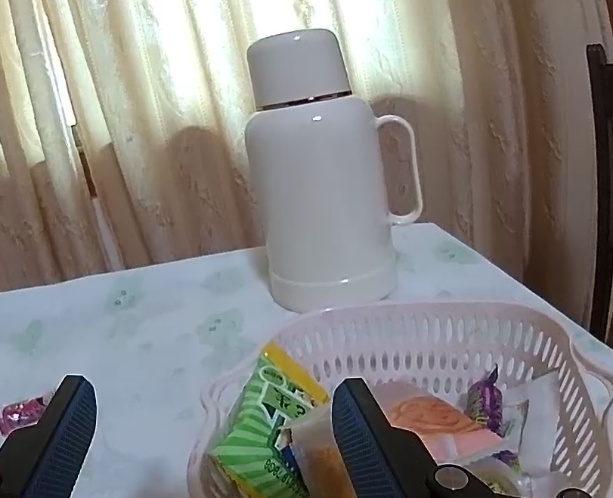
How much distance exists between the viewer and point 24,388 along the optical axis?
13.44 inches

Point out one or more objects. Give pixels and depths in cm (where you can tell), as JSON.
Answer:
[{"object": "green striped packet", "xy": [270, 437], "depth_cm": 18.2}, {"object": "orange packet", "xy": [338, 490], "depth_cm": 15.8}, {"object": "handle", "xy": [417, 176]}]

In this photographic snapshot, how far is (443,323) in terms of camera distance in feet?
0.820

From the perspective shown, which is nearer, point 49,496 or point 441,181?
point 49,496

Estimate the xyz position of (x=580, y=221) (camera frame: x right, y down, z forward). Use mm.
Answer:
(691, -71, 1015)

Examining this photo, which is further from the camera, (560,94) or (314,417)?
(560,94)

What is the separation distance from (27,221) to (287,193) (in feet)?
2.402

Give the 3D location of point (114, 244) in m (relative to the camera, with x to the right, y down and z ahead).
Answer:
(-0.422, -0.011, 0.965)

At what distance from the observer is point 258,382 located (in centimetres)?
20.9

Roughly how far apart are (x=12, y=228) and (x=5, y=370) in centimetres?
68.6

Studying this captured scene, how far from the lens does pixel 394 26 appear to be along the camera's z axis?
947 millimetres

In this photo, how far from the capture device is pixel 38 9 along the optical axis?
0.740m

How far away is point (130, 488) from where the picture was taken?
23.2 cm

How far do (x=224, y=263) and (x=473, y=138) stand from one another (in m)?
0.725

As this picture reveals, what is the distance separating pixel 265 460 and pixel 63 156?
863 millimetres

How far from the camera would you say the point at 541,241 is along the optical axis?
44.80 inches

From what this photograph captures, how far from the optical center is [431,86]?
978 millimetres

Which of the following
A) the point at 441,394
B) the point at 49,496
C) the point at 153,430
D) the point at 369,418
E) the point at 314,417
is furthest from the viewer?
the point at 153,430
